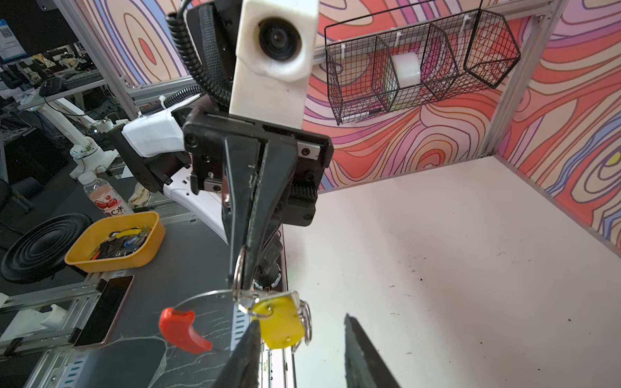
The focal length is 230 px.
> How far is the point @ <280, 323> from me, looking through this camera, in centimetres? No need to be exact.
~12 cm
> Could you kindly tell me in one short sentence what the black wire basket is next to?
The black wire basket is next to the wall with the colourful swirly pattern.
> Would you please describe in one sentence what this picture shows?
A robot arm with a camera and gripper holds a wire ring with small red and yellow items over a workspace, with a white tabletop, a yellow tray, a bottle and a colourful swirly wall in view.
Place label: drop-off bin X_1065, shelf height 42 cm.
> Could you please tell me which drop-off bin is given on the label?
Drop-off bin X_1065
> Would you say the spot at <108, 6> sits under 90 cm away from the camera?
yes
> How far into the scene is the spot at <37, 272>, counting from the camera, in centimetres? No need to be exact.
~85 cm
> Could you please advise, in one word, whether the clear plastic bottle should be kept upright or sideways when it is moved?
Upright
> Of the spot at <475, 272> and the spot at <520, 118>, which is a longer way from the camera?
the spot at <520, 118>
